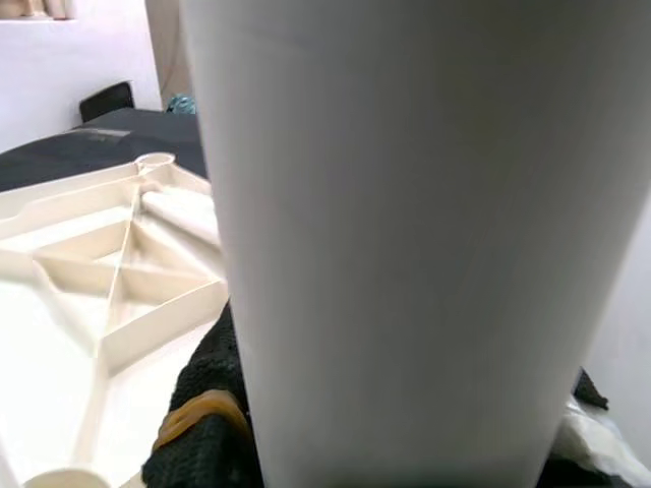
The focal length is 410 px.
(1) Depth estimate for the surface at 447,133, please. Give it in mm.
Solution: 42mm
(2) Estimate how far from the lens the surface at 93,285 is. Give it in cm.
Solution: 36.1cm
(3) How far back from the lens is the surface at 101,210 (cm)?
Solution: 51.5cm
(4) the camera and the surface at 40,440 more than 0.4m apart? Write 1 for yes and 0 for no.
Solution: 0
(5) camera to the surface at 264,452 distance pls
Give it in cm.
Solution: 6.5cm
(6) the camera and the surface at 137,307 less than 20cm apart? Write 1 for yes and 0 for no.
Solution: 0
